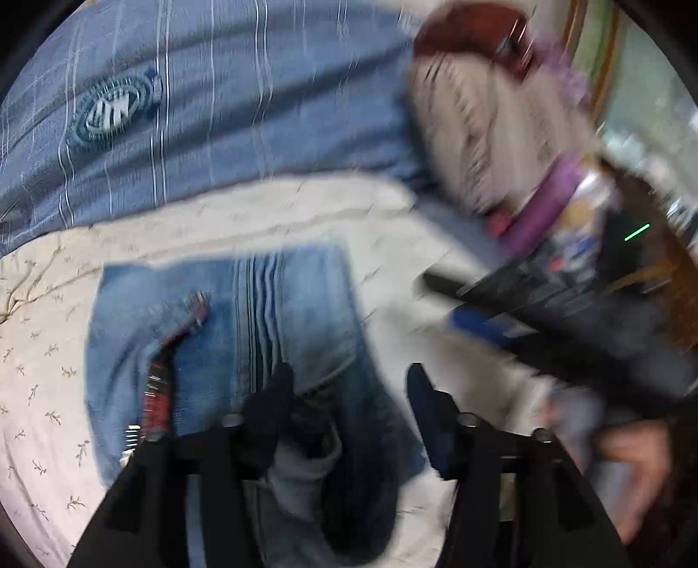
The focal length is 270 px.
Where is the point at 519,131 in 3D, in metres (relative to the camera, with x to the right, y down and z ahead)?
(0.334, -0.329, 0.364)

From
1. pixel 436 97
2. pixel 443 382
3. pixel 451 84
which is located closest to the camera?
pixel 443 382

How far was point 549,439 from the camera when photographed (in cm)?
6.5

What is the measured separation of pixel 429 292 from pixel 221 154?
34.4cm

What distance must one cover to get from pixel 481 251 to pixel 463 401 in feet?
0.877

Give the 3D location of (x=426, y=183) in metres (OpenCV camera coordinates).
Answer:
(0.183, -0.273, 0.564)

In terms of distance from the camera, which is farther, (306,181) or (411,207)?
(411,207)

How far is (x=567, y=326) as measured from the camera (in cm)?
9.2

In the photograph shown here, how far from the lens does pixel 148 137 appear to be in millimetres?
234

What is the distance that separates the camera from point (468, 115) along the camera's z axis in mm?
323

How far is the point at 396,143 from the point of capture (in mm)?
461

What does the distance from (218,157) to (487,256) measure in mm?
438

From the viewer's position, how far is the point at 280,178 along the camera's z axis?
1.170 ft

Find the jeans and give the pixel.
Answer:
(226, 350)

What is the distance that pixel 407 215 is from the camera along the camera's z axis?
392mm

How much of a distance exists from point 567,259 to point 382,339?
49.1 cm

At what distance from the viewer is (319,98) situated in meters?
0.353

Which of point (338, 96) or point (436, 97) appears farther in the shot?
point (338, 96)
